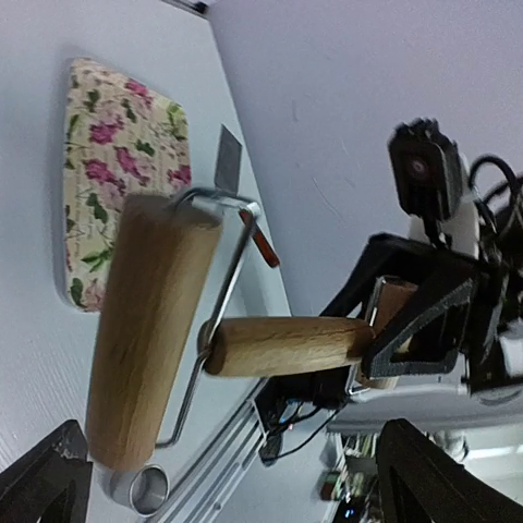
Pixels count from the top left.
How far left or right of the fingertips is the handle at pixel (252, 345)?
Right 4 millimetres
The wooden roller at pixel (165, 244) is how far from the camera?
A. 97 millimetres B. 138 millimetres C. 68 millimetres D. 48 millimetres
A
how far ahead along the gripper direction is the handle at pixel (252, 345)
A. 45 millimetres B. 31 millimetres
A
Could you work out how far sideways the hand must move to line up with the wooden roller at pixel (165, 244)?
A. left 20 millimetres B. right 20 millimetres
A
Would lining up on the floral tray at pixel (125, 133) mean heading right?
A. Yes B. No
B
Along the gripper's axis, how far is the floral tray ahead of the jaws?
A. 1691 millimetres B. 818 millimetres C. 396 millimetres D. 3494 millimetres
C
